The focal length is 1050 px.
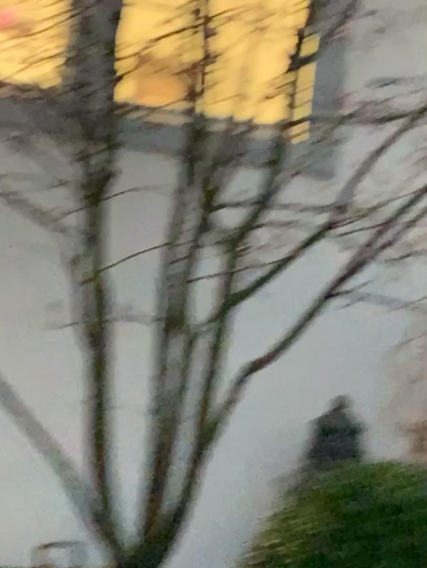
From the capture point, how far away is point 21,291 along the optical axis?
3922mm

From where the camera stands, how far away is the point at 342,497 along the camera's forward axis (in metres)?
1.74

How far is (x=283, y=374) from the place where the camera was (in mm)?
3862

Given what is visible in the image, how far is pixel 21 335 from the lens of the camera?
12.9ft

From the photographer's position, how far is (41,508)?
3.92 m
